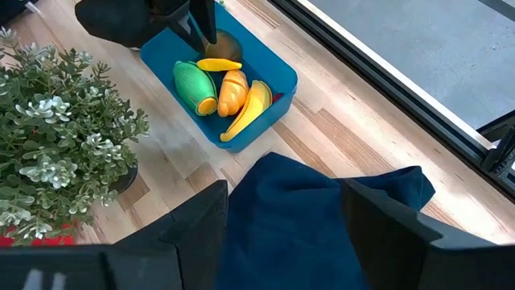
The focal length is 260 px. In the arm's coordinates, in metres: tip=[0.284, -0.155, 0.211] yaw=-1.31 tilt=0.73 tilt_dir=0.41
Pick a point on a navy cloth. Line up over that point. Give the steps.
Navy cloth: pixel (323, 210)
Spot straight below the gripper: (296, 223)
Gap right in the picture ~ 0.031 m
Gap up in the picture ~ 0.014 m
Picture right, in the arm's axes = (cos(yaw), sin(yaw)) = (cos(-1.31), sin(-1.31)) = (0.258, -0.966)
Picture up, in the arm's axes = (-sin(yaw), cos(yaw)) = (0.966, 0.258)
Move = gap right * picture right + gap up * picture up = 0.031 * (0.258, -0.966) + 0.014 * (0.966, 0.258) = (0.022, -0.026) m
New position = tip + move = (0.284, -0.155) + (0.022, -0.026) = (0.306, -0.181) m
Length of the move = sqrt(0.022**2 + (-0.026)**2) = 0.034 m
Lined up already (within 0.02 m)? 0.034 >= 0.02, so no
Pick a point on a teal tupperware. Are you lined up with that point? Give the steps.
Teal tupperware: pixel (277, 76)
Spot straight below the gripper: (296, 223)
Gap right in the picture ~ -0.017 m
Gap up in the picture ~ 0.181 m
Picture right, in the arm's axes = (cos(yaw), sin(yaw)) = (cos(-1.31), sin(-1.31)) = (0.258, -0.966)
Picture up, in the arm's axes = (-sin(yaw), cos(yaw)) = (0.966, 0.258)
Move = gap right * picture right + gap up * picture up = -0.017 * (0.258, -0.966) + 0.181 * (0.966, 0.258) = (0.170, 0.063) m
New position = tip + move = (0.284, -0.155) + (0.170, 0.063) = (0.454, -0.092) m
Length of the move = sqrt(0.170**2 + 0.063**2) = 0.181 m
Lined up (within 0.02 m)? 0.181 >= 0.02, so no
